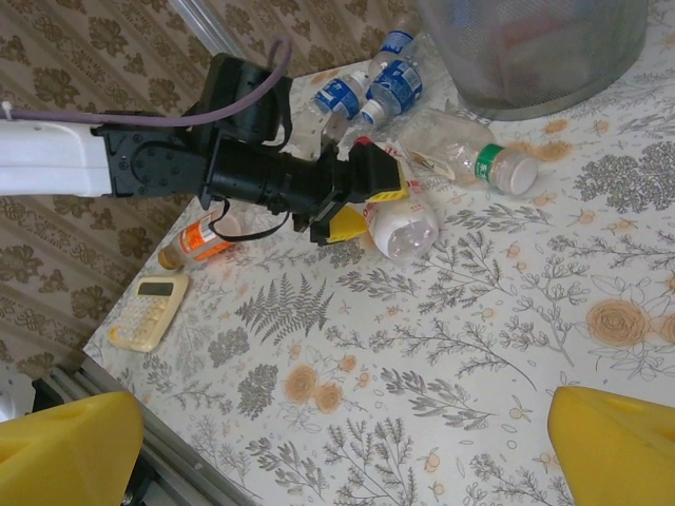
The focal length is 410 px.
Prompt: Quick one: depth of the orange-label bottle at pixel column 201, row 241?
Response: Roughly 62.0 cm.

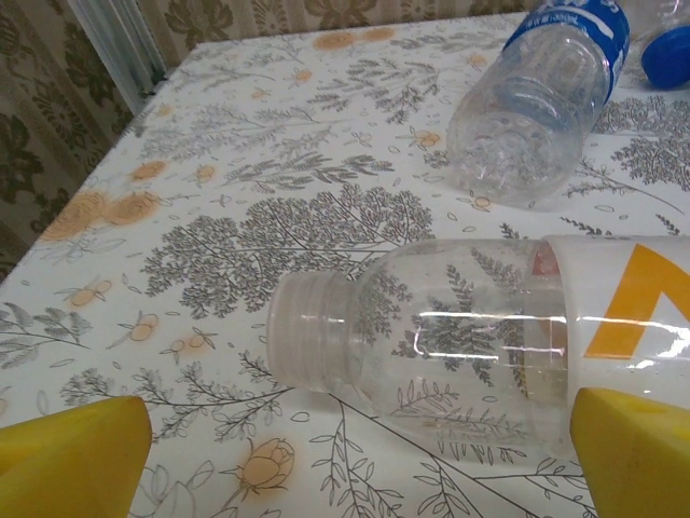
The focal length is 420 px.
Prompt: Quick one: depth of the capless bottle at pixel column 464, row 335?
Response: Roughly 11.4 cm.

